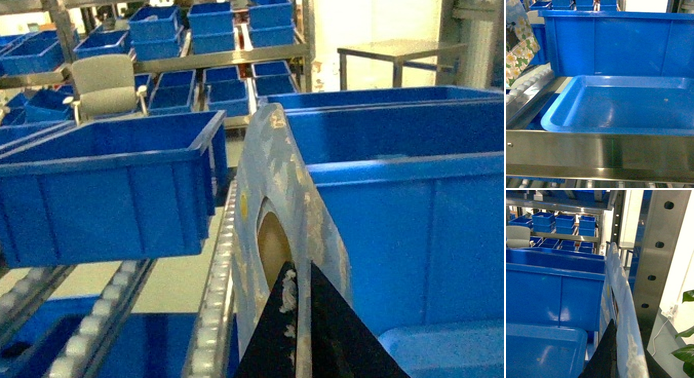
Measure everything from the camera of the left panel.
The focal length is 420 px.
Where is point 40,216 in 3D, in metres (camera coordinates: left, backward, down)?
(0.322, -0.630, 0.041)

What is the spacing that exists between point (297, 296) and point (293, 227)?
2.6cm

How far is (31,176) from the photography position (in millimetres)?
607

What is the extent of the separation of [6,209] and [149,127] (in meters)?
0.444

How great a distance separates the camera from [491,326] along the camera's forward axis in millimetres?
372

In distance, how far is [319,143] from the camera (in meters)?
0.663

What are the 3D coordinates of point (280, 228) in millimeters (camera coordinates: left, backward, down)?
(-9, -126, 12)

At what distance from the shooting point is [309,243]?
97 mm

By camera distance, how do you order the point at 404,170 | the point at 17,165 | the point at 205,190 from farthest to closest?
the point at 205,190 > the point at 17,165 > the point at 404,170

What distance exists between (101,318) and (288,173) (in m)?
0.475

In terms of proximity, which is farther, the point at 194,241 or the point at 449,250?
the point at 194,241

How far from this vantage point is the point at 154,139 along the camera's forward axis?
1.017m

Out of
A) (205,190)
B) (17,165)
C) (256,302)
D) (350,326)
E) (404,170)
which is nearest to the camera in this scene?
(350,326)

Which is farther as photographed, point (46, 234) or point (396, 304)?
point (46, 234)

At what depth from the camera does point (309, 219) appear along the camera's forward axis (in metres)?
0.105

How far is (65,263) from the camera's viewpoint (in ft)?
2.177

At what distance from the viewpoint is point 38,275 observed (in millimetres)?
649

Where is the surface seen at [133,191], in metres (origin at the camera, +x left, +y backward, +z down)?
(0.175, -0.614, 0.003)

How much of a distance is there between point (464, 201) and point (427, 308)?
0.108 m

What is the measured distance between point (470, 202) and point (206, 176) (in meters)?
0.458

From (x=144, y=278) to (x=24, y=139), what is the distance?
48.5 cm

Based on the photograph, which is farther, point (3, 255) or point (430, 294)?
point (3, 255)

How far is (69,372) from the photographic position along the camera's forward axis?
0.430m
